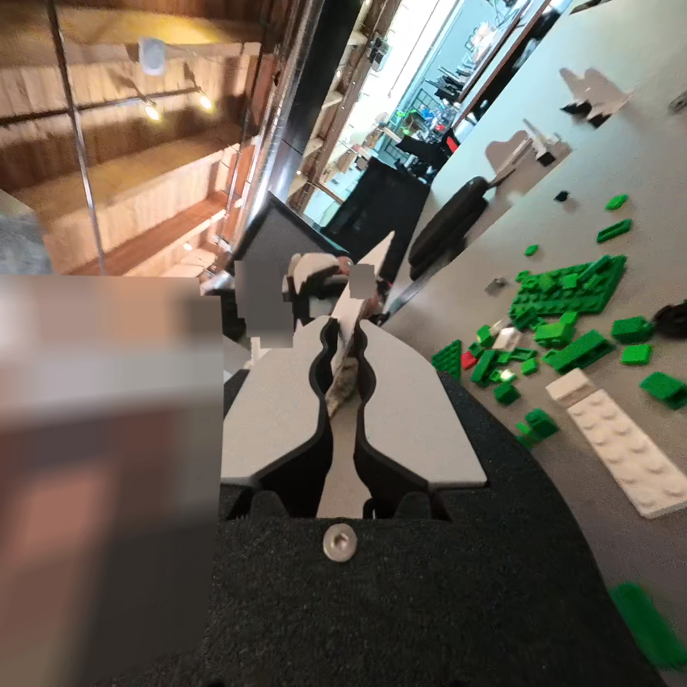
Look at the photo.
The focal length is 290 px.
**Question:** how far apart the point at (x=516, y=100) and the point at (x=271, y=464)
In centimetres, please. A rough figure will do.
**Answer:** ~120 centimetres.

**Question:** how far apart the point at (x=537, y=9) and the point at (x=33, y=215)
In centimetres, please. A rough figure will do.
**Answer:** ~319 centimetres.

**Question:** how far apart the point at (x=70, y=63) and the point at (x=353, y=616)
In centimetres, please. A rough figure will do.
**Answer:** ~331 centimetres.

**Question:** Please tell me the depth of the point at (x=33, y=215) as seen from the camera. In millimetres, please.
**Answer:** ~1831 millimetres.

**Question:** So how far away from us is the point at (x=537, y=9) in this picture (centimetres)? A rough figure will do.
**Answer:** ~156 centimetres.

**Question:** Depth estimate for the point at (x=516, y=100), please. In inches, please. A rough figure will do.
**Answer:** ~34 inches.

